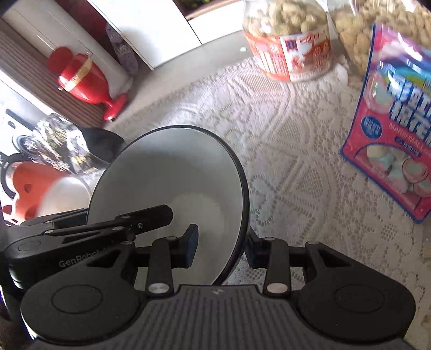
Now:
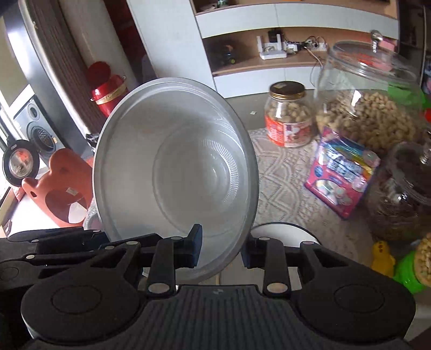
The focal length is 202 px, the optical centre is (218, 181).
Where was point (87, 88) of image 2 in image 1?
[54, 79]
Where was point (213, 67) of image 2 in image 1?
[186, 11]
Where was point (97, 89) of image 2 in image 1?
[61, 76]
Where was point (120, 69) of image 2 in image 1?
[82, 47]
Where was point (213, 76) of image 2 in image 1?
[188, 20]
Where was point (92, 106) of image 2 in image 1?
[64, 94]
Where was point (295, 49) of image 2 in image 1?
out of view
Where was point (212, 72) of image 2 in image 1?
[186, 16]
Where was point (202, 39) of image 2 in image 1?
out of view
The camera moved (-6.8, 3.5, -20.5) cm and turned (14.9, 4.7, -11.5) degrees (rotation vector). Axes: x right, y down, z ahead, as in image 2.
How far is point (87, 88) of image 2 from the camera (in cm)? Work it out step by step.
In image 1: (54, 79)
Lens distortion: too large to triangulate
Depth by eye ≈ 122.8 cm
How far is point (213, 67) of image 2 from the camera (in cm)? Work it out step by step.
In image 1: (186, 11)
Lens distortion: too large to triangulate
Depth by eye ≈ 147.2 cm
